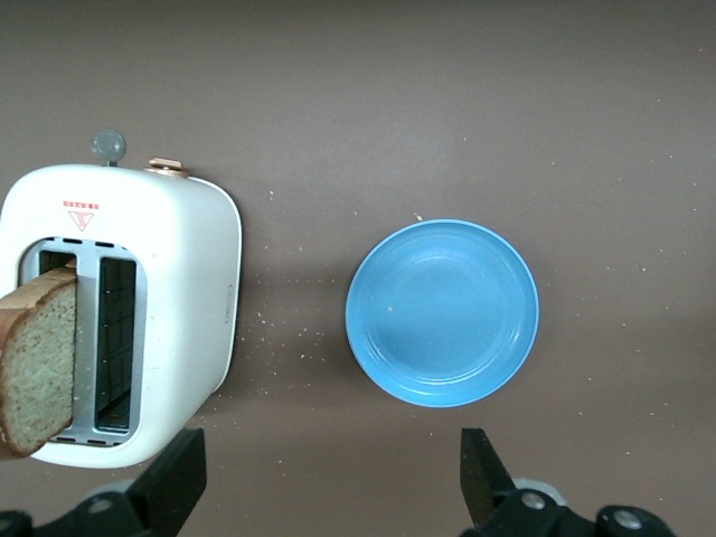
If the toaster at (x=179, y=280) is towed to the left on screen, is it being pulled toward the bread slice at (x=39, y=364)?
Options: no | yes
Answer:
yes
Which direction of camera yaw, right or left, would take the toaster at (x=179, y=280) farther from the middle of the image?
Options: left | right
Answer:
right
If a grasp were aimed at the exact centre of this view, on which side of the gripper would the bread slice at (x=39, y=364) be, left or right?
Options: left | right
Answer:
left
